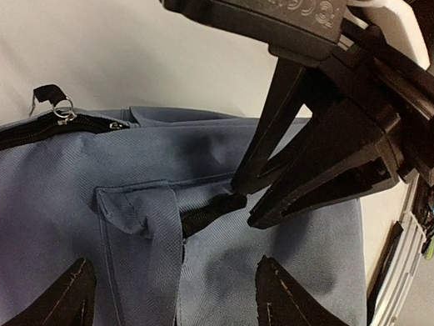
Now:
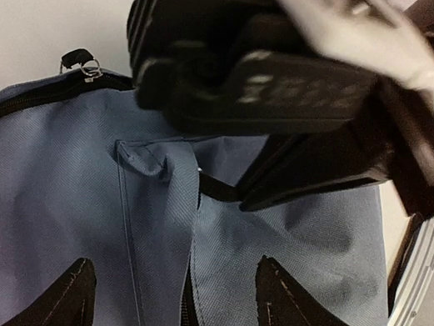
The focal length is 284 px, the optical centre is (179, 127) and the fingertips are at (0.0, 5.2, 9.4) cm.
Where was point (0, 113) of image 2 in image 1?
out of view
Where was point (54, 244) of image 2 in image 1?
[37, 289]
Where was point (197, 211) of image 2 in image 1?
[182, 265]
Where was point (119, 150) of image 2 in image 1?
[99, 199]
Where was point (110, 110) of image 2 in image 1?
[86, 155]
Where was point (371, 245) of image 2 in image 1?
[353, 283]
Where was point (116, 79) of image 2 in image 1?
[91, 121]
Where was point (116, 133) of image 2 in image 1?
[94, 180]
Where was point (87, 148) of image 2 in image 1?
[65, 197]
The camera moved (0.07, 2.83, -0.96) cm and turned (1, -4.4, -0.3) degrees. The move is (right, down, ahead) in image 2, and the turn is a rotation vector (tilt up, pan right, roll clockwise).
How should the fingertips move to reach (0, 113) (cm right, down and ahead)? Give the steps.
In image 1: out of view, so can't triangulate
Estimated depth: about 15.6 cm
Right of the camera: about -11.4 cm
Down from the camera: about -0.9 cm
Offset = (right, down, depth) - fingertips = (-11.4, -0.9, 15.6) - (0.0, 5.2, 9.4) = (-11.4, -6.1, 6.2) cm
Is that point where the fingertips would close? no
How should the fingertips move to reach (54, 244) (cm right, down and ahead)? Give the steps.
In image 1: (37, 289)
Lens distortion: too large to triangulate
Estimated depth: about 14.8 cm
Right of the camera: about -7.4 cm
Down from the camera: about 7.0 cm
Offset = (right, down, depth) - fingertips = (-7.4, 7.0, 14.8) - (0.0, 5.2, 9.4) = (-7.4, 1.8, 5.4) cm
Is that point where the fingertips would close? no
